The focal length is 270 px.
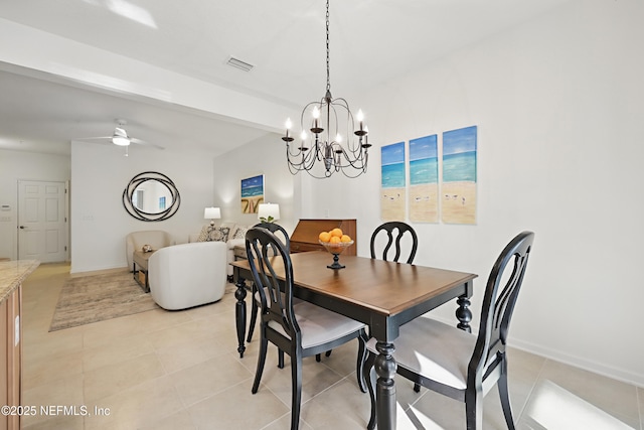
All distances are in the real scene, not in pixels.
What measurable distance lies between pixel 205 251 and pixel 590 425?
3.42 metres

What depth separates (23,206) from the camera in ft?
20.0

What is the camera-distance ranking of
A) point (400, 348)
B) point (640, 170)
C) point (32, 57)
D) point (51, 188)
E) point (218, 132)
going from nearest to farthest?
1. point (400, 348)
2. point (640, 170)
3. point (32, 57)
4. point (218, 132)
5. point (51, 188)

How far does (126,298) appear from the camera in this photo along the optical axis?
362 cm

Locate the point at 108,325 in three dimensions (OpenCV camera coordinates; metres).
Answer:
(-2.19, 1.13, 2.75)

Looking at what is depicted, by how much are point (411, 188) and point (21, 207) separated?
8.39 meters

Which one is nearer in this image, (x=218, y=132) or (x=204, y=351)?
(x=204, y=351)

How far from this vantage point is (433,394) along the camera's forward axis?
167 cm

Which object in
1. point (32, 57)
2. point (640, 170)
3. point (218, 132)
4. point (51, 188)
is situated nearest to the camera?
point (640, 170)

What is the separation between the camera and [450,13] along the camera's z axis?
2.06m

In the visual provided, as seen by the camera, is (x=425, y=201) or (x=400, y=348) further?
(x=425, y=201)

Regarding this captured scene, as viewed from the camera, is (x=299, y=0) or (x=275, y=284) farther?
(x=299, y=0)

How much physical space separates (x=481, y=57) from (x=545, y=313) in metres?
2.21

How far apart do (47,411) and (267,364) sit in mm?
1278

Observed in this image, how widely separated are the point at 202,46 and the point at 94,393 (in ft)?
9.08

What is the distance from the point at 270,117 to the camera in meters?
3.64

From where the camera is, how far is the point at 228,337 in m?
2.47

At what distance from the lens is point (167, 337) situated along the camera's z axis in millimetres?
2480

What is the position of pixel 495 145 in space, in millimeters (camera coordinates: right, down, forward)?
(1491, -596, 2303)

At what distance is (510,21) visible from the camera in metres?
2.16

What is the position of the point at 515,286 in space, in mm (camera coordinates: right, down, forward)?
(884, 326, 1224)

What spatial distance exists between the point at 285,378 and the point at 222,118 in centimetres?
292

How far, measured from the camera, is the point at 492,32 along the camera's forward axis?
2.29 meters
